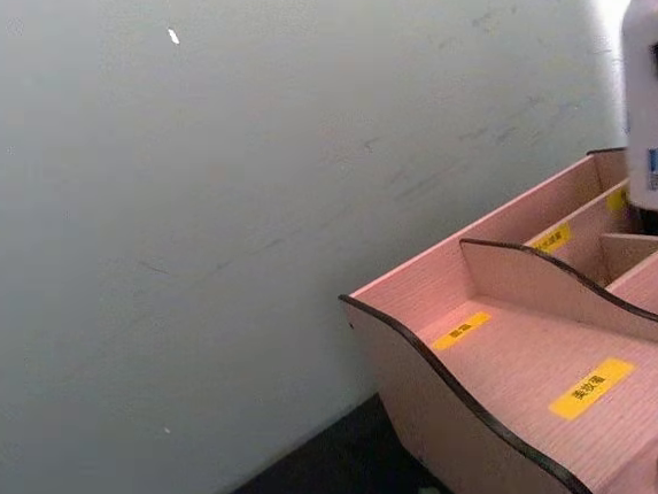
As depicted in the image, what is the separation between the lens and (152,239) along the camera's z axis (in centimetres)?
35.0

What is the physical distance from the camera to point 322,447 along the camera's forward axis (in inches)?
16.48

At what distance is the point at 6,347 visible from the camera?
0.332m

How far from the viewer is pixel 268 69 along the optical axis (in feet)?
1.141

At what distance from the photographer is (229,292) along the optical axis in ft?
1.252

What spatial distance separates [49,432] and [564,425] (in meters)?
0.370

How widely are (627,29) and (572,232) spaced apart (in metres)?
0.153

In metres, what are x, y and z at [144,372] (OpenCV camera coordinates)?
(-0.153, 0.104, 0.374)

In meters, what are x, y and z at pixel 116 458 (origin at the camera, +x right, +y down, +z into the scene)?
(-0.180, 0.179, 0.383)

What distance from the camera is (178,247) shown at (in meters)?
0.358

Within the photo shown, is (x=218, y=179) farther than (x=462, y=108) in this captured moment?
No

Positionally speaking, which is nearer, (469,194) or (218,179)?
(218,179)

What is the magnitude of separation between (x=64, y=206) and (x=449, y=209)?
329 millimetres

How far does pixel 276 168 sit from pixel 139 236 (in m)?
0.120

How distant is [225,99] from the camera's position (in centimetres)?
34.3

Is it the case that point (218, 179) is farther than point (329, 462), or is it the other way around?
point (329, 462)

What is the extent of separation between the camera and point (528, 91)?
436 mm

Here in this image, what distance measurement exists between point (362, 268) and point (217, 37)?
22.8 cm

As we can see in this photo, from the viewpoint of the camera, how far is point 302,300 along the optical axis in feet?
1.335

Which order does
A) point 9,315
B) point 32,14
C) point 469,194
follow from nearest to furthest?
point 32,14 < point 9,315 < point 469,194

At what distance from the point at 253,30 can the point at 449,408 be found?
295mm

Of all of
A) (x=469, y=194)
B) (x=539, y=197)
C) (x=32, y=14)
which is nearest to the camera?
(x=32, y=14)

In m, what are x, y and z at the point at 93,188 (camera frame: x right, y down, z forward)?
(-0.173, -0.043, 0.326)
